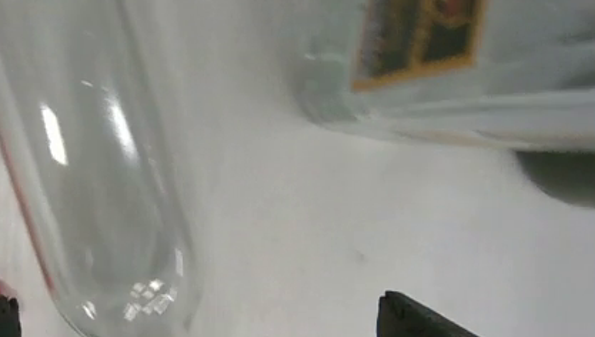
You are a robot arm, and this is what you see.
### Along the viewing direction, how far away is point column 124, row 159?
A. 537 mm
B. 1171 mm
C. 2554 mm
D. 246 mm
D. 246 mm

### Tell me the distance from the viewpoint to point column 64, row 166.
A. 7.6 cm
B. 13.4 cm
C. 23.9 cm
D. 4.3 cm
C. 23.9 cm

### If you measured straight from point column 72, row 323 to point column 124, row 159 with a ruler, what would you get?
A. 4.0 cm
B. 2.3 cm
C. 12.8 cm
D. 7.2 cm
D. 7.2 cm

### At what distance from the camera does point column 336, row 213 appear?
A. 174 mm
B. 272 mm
B. 272 mm

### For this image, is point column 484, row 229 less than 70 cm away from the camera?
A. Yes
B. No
A. Yes

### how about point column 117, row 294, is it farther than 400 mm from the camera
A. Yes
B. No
B. No

